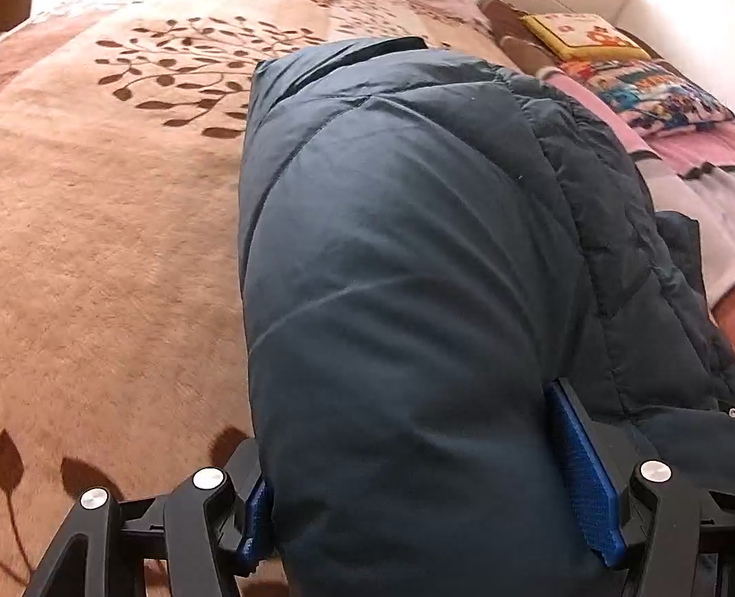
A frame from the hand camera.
<question>How far off is the spot at pixel (465,583) from whoever took this picture (mm)?</question>
<answer>71 mm.</answer>
<question>How far off is the spot at pixel (147,565) from whoever took this picture (mm)?</question>
<answer>127 mm.</answer>
<question>How far off is the spot at pixel (121,210) from whoever took this picture (mm)?</question>
<answer>228 mm.</answer>
<question>How far off is the spot at pixel (360,557) from whoever took this picture (mm)?</question>
<answer>76 mm.</answer>
<question>How far off is the spot at pixel (139,44) from whoever took this picture (mm)?</question>
<answer>371 mm.</answer>
<question>How far off is the spot at pixel (318,558) from whoever took this picture (mm)?</question>
<answer>79 mm.</answer>
<question>camera to the spot at pixel (170,153) distance pls
Use mm.</question>
<answer>277 mm.</answer>
<question>How far off is the spot at pixel (147,565) from the spot at pixel (121,210) (mm)?</question>
<answer>198 mm.</answer>
